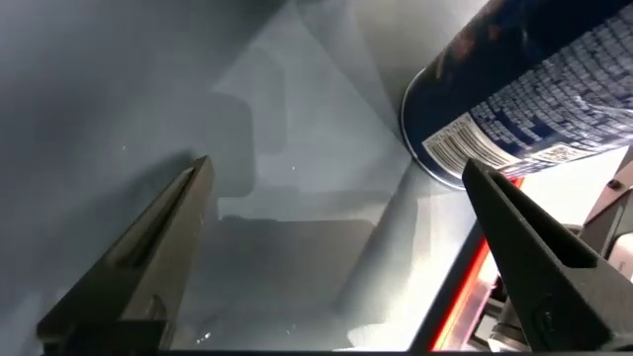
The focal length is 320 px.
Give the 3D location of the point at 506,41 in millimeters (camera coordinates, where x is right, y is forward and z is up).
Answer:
(58, 97, 43)

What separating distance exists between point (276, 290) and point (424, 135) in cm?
9.3

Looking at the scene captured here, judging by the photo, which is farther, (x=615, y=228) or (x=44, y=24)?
(x=615, y=228)

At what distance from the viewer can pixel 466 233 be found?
155 millimetres

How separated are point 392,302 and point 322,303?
0.031 m

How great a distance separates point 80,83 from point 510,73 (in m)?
0.170

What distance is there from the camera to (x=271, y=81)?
15.5 centimetres

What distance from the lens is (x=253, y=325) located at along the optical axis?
0.133 metres

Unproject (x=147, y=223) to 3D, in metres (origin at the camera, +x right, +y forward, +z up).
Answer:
(-0.047, 0.092, -0.011)

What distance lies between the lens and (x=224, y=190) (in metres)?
0.143

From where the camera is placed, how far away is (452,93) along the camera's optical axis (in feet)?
0.405

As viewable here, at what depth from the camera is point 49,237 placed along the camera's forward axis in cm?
13.0

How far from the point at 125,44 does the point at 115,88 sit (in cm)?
2.2

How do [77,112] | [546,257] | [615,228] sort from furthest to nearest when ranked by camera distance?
[615,228], [77,112], [546,257]

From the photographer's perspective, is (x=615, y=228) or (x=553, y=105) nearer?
(x=553, y=105)

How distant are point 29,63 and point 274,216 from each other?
0.126m

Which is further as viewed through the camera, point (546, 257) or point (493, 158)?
point (493, 158)

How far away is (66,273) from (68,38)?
0.341 feet

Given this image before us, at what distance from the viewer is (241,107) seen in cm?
15.1

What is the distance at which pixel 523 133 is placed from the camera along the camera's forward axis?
10.6 cm

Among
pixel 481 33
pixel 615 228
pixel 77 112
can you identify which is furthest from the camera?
pixel 615 228

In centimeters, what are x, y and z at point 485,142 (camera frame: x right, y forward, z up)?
(6.3, 12.0, 1.6)

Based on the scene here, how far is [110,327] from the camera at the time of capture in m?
0.065
